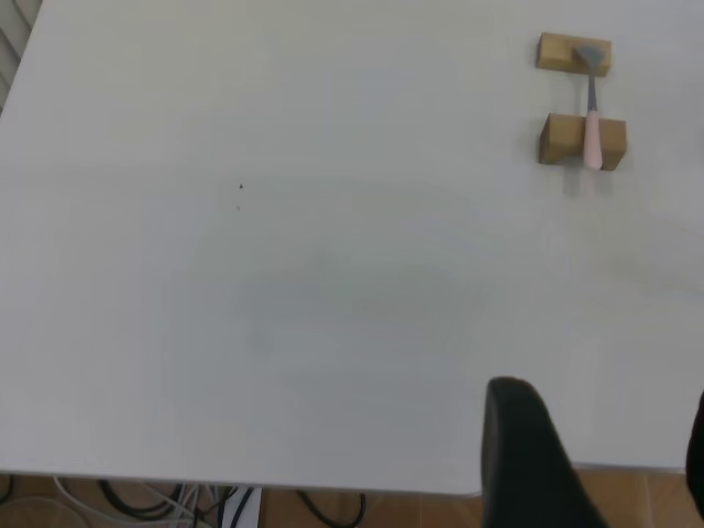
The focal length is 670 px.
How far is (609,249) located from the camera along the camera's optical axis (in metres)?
0.525

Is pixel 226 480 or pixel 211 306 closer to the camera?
pixel 226 480

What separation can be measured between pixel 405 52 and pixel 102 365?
1.216ft

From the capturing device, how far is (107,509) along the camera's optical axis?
1235mm

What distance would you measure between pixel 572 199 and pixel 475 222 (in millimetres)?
82

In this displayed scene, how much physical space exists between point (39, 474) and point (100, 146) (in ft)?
0.869

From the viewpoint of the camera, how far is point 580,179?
553 millimetres

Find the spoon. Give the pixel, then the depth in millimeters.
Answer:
(592,127), 523 millimeters

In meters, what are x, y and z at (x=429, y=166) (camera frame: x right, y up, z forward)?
(0.058, 0.088, 0.559)

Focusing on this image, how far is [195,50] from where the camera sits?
2.012 ft

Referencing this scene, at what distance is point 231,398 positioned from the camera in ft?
1.556

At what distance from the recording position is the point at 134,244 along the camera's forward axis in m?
0.527

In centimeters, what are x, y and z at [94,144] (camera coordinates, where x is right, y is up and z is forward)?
(-22.2, 10.7, 56.8)

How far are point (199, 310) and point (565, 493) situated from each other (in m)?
0.440

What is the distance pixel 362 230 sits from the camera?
53.3cm

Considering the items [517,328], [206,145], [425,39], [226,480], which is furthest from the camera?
[425,39]

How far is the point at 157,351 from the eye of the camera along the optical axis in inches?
19.26

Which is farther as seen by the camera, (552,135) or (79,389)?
(552,135)
